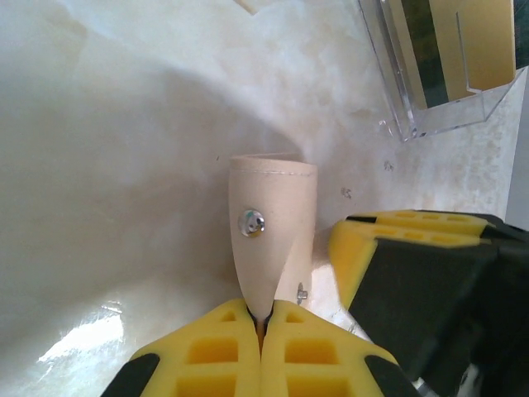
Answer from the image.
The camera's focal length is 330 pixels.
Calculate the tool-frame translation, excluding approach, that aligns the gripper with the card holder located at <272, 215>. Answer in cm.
0.3 cm right, 2.5 cm up
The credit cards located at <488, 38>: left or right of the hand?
right
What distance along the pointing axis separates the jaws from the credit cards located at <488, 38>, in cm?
12.6 cm
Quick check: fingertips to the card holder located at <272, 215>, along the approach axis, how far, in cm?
1.8 cm
